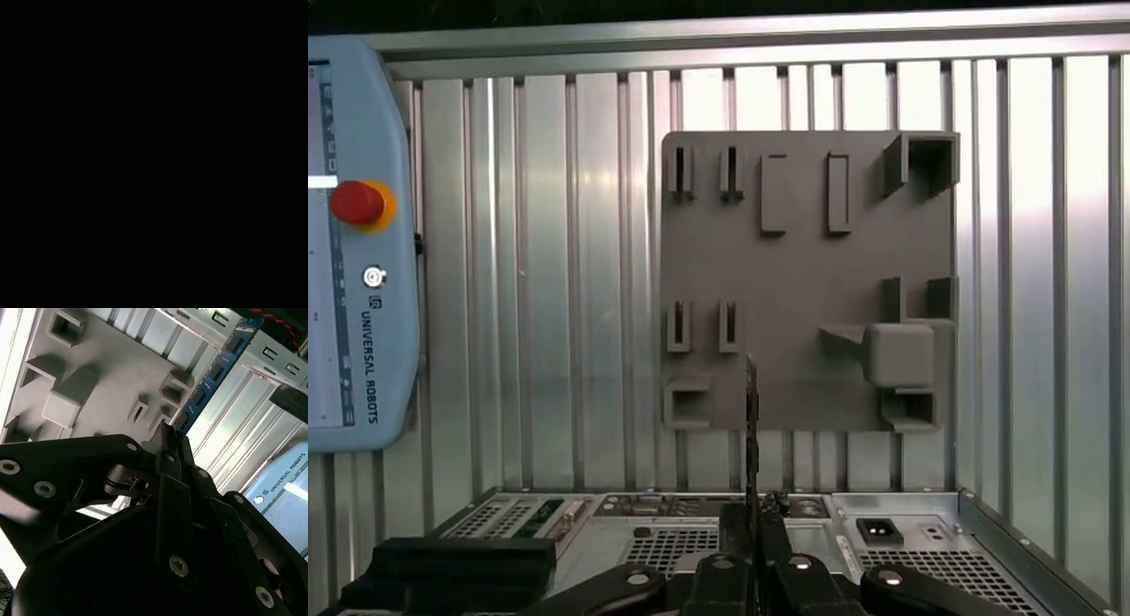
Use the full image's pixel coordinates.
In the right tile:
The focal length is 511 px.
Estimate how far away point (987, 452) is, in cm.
37.0
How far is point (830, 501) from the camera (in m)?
0.356
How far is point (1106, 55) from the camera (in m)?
0.362
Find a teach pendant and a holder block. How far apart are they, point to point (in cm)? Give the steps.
Teach pendant: pixel (353, 258), depth ≈ 35.3 cm
Holder block: pixel (808, 293), depth ≈ 36.7 cm
Offset in the image plane ≈ 32.1 cm
Depth offset = 36.7 - 35.3 = 1.4 cm
Straight-line distance = sqrt(offset in the image plane^2 + depth offset^2) = sqrt(32.1^2 + 1.4^2) = 32.1 cm
